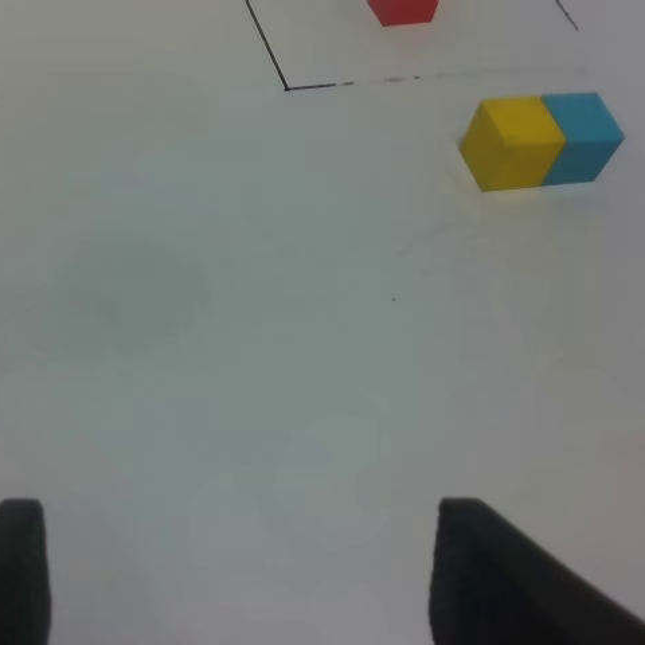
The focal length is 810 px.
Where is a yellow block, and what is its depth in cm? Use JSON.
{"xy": [512, 141], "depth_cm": 45.9}
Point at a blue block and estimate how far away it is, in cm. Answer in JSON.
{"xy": [586, 135], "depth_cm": 46.7}
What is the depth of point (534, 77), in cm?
55.0
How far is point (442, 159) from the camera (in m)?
0.497
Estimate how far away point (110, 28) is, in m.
0.542
